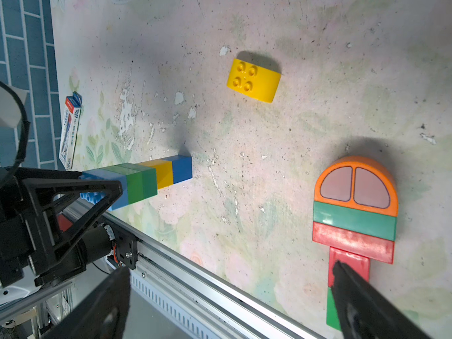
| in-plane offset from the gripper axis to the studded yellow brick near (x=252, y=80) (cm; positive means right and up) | [+2.8, +3.8] |
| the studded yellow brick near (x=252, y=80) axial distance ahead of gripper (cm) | 18.9 |
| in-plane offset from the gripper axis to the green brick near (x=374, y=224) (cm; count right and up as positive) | [+11.8, -4.5] |
